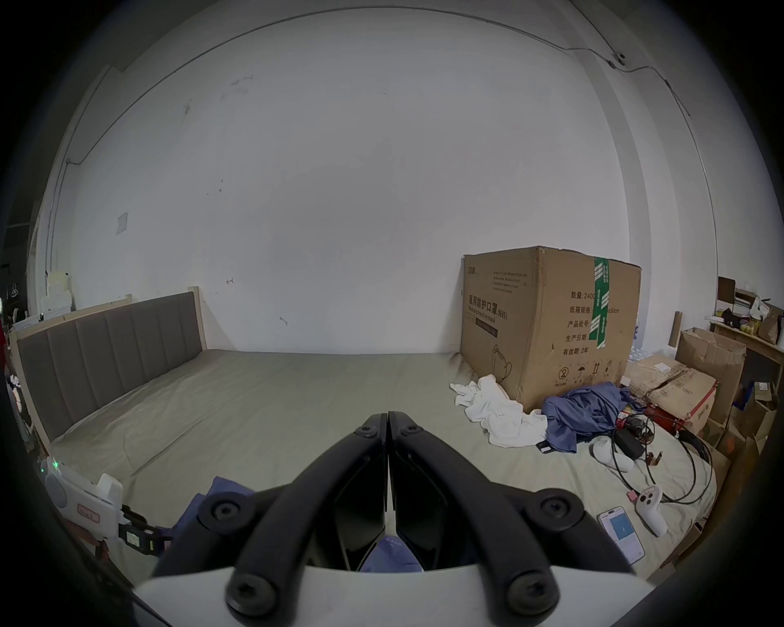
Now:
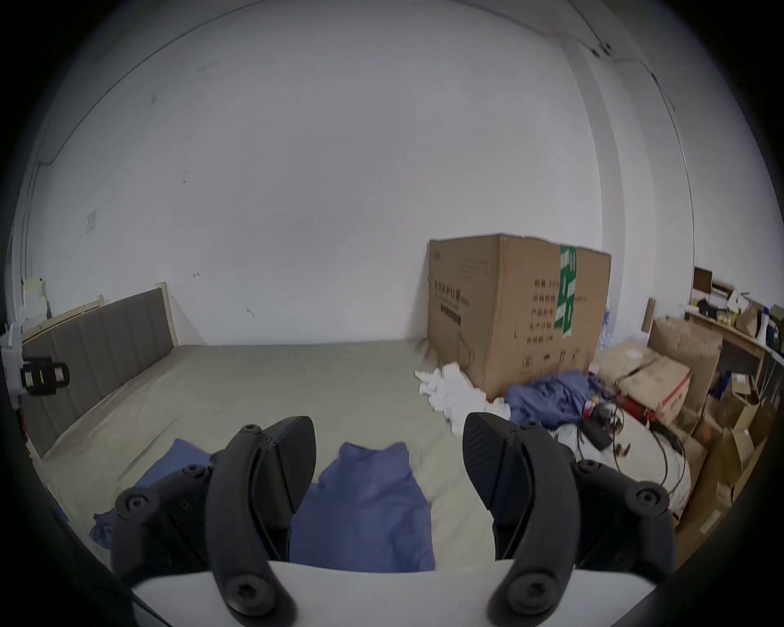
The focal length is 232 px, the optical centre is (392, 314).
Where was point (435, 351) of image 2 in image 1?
[468, 365]
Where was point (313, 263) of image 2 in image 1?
[349, 274]
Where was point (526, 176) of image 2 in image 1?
[554, 191]
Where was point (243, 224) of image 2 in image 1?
[279, 234]
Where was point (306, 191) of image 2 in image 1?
[343, 204]
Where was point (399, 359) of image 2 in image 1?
[434, 371]
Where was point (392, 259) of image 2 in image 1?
[427, 272]
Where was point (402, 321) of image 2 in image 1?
[435, 334]
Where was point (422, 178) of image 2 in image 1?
[456, 193]
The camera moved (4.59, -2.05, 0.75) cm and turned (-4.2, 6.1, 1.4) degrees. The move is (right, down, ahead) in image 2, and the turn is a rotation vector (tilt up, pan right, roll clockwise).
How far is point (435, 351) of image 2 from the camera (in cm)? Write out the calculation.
In image 1: (468, 365)
Lens distortion: small
Without the rotation = (468, 365) rotated by (4.2, -6.1, -1.4) degrees = (442, 345)
Shift in x = 442 − 435 = 7 px, too small to triangulate
Depth ≈ 103.6 cm
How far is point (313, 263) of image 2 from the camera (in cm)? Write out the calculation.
In image 1: (349, 274)
Lens distortion: small
Without the rotation = (349, 274) rotated by (4.2, -6.1, -1.4) degrees = (321, 256)
Shift in x = 321 − 313 = 8 px, too small to triangulate
Depth ≈ 104.9 cm
